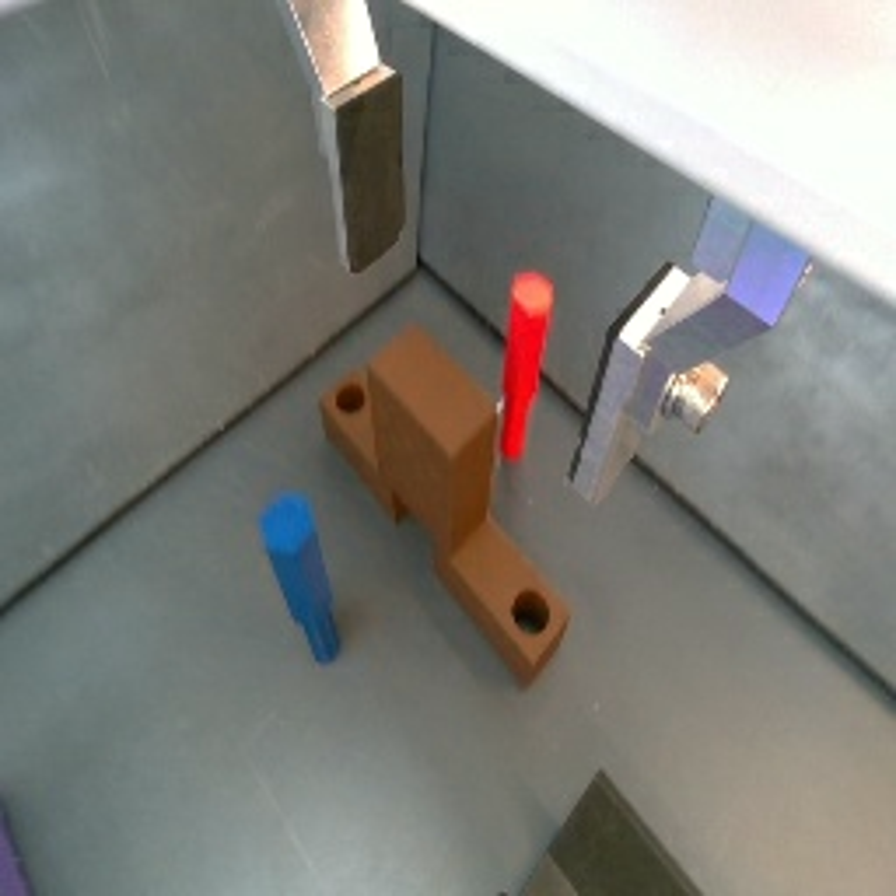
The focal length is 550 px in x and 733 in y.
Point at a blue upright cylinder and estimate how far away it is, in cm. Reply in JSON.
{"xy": [302, 579], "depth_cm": 23.3}
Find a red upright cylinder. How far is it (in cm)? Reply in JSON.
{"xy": [526, 362], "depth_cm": 30.6}
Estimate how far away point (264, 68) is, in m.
0.367
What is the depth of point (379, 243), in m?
0.173
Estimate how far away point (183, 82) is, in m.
0.342
